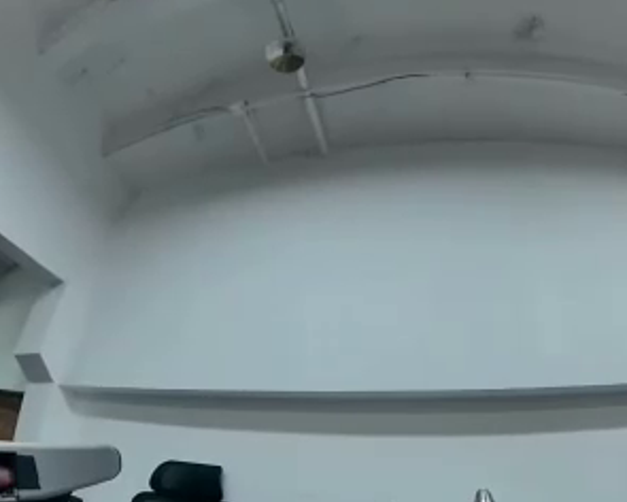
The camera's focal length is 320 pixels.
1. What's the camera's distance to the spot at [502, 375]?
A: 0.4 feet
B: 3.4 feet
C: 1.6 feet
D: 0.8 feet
B
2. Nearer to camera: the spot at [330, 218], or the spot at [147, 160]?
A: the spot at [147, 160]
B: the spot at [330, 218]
B
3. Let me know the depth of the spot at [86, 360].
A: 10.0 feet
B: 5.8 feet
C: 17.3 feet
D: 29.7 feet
B
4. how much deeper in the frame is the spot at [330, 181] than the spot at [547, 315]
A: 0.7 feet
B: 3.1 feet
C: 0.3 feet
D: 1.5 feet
B
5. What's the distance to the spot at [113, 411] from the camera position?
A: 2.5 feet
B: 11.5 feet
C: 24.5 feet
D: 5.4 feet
D
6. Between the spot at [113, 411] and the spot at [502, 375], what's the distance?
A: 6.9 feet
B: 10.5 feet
A
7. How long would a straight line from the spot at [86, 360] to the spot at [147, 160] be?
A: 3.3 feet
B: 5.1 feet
B
